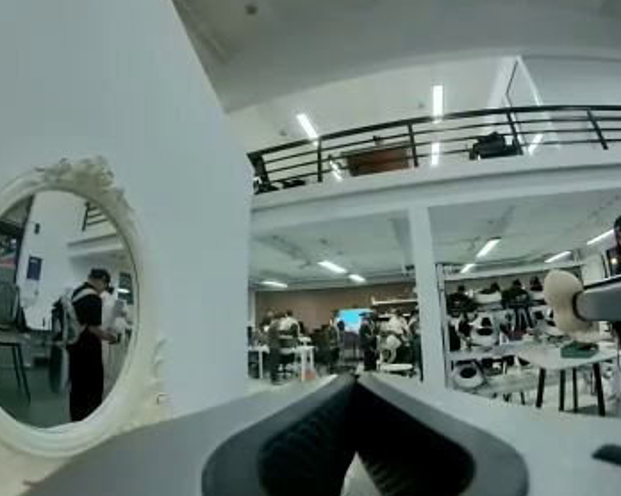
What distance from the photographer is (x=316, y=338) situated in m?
5.560

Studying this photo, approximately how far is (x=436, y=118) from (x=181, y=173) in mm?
3381

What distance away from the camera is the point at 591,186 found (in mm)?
2078

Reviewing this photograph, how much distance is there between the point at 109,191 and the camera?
2.106ft

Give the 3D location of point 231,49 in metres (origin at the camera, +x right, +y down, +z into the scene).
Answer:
(-1.421, -3.317, 3.896)

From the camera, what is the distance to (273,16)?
3346 mm

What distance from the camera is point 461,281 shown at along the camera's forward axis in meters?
2.691

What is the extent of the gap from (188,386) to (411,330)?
4.305 m

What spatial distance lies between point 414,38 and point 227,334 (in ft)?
14.683

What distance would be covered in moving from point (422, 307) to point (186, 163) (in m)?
2.429

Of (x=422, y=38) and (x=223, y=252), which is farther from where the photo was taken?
(x=422, y=38)

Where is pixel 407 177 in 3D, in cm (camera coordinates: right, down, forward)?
(109.1, -80.8, 286.0)

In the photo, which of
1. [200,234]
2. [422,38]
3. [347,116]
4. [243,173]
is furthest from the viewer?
[347,116]

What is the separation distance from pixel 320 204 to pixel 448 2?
3458mm

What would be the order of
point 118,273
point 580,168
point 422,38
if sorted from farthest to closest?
point 422,38
point 580,168
point 118,273

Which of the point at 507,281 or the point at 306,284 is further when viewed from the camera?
the point at 306,284

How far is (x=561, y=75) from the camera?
260.8 cm

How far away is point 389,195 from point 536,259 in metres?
4.142

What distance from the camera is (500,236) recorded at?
3874 millimetres

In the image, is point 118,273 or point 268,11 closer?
point 118,273

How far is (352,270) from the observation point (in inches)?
227.52

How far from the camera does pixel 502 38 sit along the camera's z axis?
8.987 feet

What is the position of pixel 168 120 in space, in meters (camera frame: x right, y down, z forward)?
(-0.515, -0.448, 0.870)
